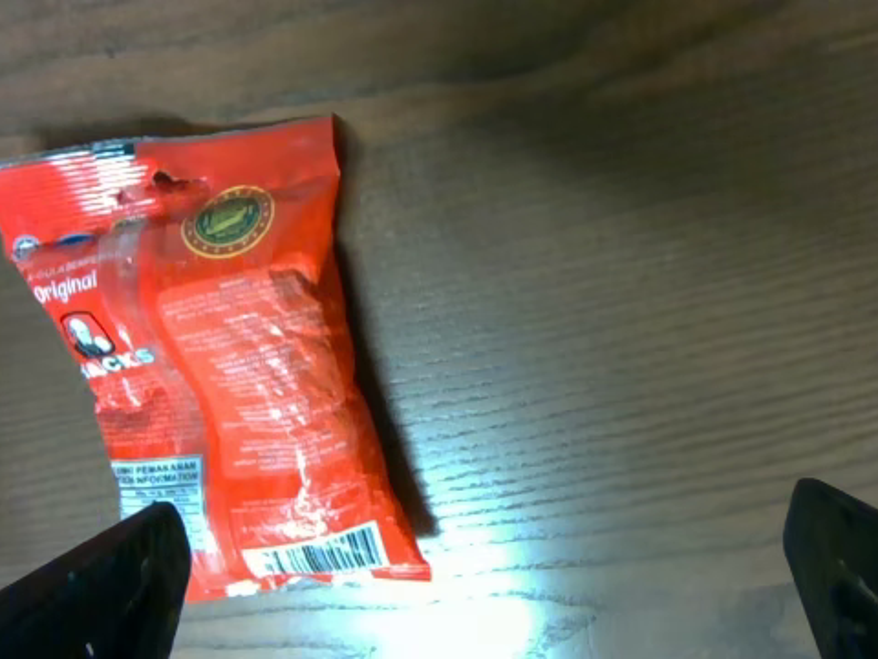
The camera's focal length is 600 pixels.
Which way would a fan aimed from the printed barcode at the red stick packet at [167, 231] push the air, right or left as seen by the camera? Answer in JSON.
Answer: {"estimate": "left"}
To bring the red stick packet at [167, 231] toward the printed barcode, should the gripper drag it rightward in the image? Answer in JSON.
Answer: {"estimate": "yes"}
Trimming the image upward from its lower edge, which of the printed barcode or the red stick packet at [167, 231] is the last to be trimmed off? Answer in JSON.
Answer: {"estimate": "the red stick packet"}
